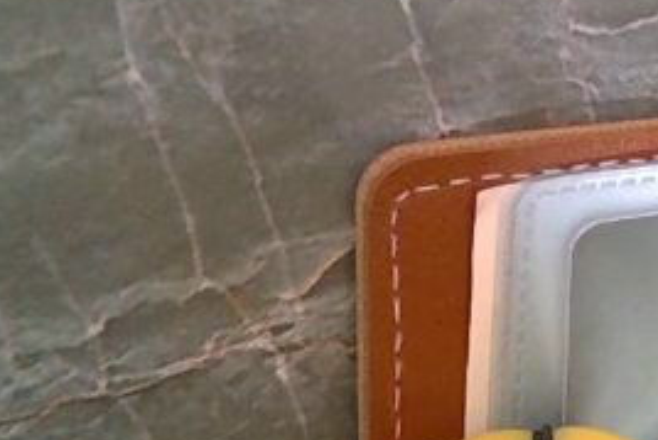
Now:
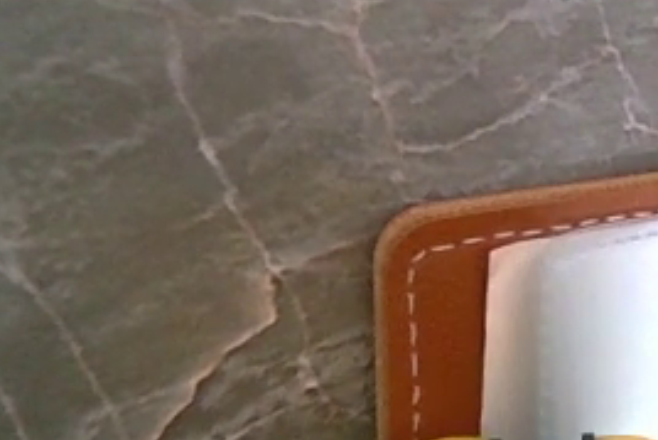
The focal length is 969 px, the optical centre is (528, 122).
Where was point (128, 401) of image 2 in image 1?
[296, 239]
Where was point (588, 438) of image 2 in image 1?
moved
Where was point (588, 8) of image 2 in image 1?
out of view
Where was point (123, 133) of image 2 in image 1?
out of view
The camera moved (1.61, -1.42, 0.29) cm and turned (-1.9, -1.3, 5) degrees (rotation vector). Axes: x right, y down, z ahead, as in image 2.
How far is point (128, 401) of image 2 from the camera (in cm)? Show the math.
In image 1: (296, 239)
Lens distortion: small
With the camera's turn undone = (296, 239) rotated by (1.9, 1.3, -5) degrees = (329, 225)
Shift in x = 329 - 128 = 201 px
Pixels from centre = 329 - 528 = -199 px
Depth = (focal length * move right - pixels from centre * move ahead) / shift = (969 * 1.61 - (-199) * 0.29) / 201 = (1560.09 - (-57.71)) / 201 = 1617.8 / 201 = 8.0 cm
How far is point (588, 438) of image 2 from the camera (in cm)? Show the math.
In image 1: it moved, so can't triangulate
Depth ≈ 9.1 cm
